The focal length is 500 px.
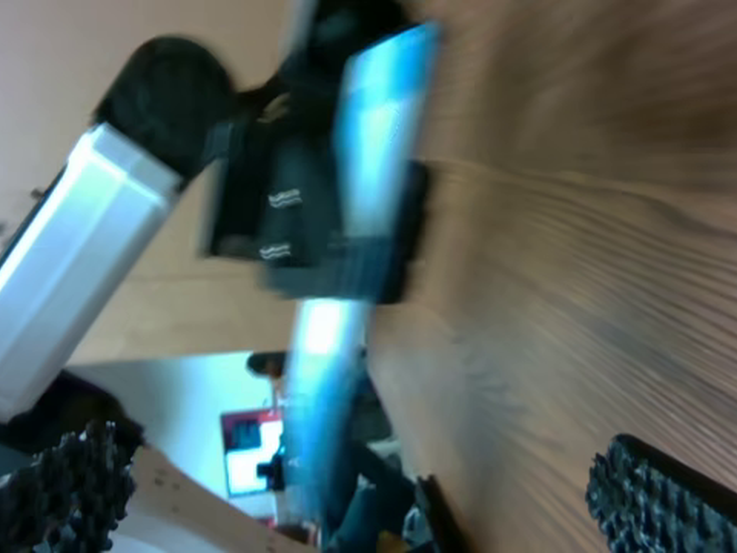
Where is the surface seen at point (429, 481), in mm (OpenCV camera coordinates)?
(69, 231, 560)

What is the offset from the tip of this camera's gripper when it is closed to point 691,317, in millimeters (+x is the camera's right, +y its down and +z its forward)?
(131, -18, 104)

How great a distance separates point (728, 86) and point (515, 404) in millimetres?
239

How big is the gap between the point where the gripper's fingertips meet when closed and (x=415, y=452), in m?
0.55

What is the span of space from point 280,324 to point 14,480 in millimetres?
1014

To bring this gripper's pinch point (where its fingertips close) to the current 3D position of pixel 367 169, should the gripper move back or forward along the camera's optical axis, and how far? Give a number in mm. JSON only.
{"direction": "forward", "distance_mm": 34}

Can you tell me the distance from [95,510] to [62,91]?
38.25 inches

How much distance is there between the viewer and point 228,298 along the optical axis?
104.6 cm

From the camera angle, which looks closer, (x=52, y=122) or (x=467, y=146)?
(x=467, y=146)

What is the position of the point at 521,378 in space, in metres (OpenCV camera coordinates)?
(0.105, 0.070, 0.341)

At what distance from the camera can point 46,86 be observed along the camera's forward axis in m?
0.84

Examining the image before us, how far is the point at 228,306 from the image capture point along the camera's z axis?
105.2cm

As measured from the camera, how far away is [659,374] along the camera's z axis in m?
0.22

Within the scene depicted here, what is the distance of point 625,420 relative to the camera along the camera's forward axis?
9.50 inches

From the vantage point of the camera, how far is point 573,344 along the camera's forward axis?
28.1cm

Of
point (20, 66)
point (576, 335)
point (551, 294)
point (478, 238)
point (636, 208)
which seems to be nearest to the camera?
point (636, 208)

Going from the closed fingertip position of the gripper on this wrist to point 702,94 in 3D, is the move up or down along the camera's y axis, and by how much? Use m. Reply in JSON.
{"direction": "up", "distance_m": 0.105}

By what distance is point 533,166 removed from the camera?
1.021 ft

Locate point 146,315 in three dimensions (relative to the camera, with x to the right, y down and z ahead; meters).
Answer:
(-0.461, 0.081, 1.036)

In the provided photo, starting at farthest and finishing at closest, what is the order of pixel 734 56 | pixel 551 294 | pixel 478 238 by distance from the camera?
pixel 478 238 → pixel 551 294 → pixel 734 56

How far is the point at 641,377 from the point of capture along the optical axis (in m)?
0.23

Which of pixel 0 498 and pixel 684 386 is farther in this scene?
pixel 684 386

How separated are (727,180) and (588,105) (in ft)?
0.31

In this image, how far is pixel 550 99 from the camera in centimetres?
29.0

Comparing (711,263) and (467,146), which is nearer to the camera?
(711,263)

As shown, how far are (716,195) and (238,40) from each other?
0.85 m

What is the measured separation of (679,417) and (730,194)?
0.308 ft
